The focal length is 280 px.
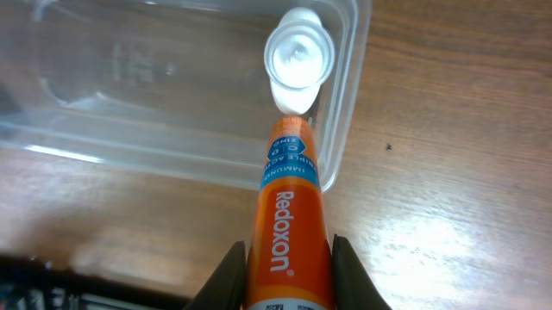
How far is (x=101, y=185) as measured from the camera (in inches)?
12.52

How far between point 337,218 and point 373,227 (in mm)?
39

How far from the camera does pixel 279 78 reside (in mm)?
145

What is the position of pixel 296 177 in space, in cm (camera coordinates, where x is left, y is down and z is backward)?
(-0.9, 0.9, -10.5)

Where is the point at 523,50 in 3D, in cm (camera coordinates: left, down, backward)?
(-21.0, -8.7, -23.3)

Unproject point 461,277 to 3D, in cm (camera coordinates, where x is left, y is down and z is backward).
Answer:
(-20.1, 13.3, -29.7)

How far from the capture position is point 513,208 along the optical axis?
270mm

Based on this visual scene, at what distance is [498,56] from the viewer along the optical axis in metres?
0.236

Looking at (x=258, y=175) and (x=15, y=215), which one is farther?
(x=15, y=215)

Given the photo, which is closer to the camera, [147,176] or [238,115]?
[238,115]

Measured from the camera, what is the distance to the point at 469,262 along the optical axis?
11.44 inches

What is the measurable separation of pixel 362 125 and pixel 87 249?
0.358 metres

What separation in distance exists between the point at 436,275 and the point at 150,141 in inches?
13.34

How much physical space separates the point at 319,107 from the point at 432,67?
0.104 m

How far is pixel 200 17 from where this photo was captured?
0.840 feet

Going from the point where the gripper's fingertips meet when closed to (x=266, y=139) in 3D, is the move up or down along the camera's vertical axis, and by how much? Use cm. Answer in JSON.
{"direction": "up", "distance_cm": 5.0}

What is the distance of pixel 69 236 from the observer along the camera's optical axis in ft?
1.128

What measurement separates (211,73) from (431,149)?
0.728ft

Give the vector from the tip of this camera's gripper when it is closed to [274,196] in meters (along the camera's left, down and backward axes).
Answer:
(-0.001, -0.020, -0.004)

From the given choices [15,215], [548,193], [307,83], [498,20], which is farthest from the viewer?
[15,215]

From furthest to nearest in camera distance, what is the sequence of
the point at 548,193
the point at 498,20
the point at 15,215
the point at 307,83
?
1. the point at 15,215
2. the point at 548,193
3. the point at 498,20
4. the point at 307,83

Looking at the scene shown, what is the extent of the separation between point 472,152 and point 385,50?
0.127 metres

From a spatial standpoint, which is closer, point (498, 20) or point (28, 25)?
point (498, 20)

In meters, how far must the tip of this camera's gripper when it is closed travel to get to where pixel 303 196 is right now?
0.023

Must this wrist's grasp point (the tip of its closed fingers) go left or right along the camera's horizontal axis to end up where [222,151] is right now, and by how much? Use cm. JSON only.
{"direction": "left", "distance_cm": 5.3}

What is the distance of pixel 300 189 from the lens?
0.329 ft

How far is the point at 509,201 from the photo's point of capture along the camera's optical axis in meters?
0.268
